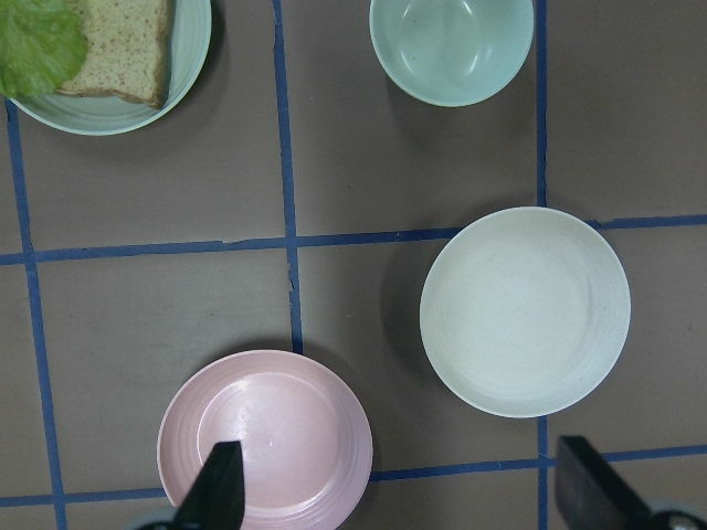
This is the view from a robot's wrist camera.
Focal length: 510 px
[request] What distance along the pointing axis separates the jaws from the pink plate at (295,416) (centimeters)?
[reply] 33.8
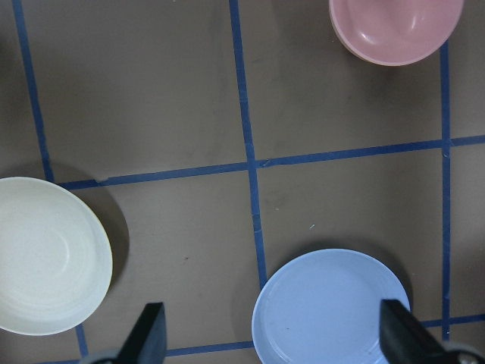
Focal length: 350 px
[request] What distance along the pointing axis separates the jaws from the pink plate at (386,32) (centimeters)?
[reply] 25.7
